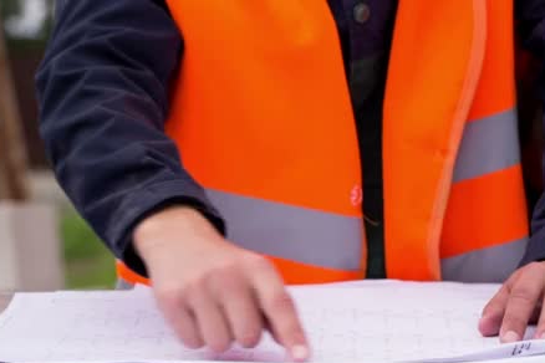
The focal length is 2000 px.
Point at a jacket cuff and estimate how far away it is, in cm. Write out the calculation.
Pixel: (152, 206)
Opposite edges: (111, 243), (202, 189)
Span in pixels = sqrt((202 - 111)**2 + (243 - 189)**2) = 106 px
Physical span ~ 10.5 cm
Distance = focal length * physical span / span in pixels = 2000 * 10.5 / 106 = 198.1 cm
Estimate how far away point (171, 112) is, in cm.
237.6
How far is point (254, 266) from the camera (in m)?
1.84
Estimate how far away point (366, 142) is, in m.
2.37
